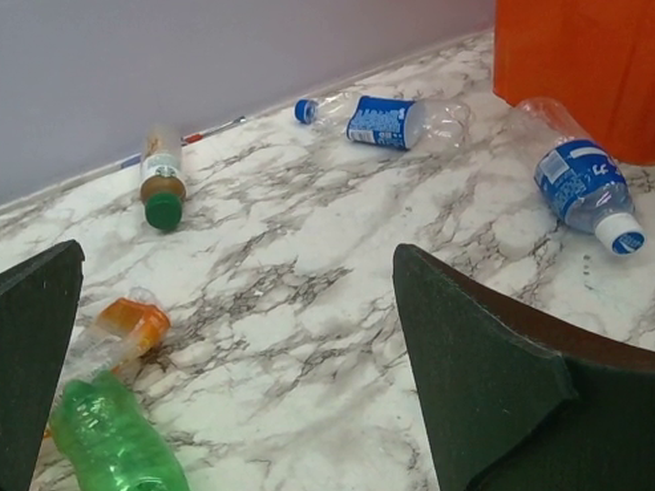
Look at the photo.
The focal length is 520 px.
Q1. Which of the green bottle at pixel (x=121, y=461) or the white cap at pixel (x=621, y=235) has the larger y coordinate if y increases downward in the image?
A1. the green bottle

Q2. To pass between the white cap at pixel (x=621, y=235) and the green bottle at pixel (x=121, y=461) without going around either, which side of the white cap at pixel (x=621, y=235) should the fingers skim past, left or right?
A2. left

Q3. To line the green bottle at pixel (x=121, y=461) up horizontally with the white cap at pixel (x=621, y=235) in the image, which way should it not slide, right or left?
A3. left

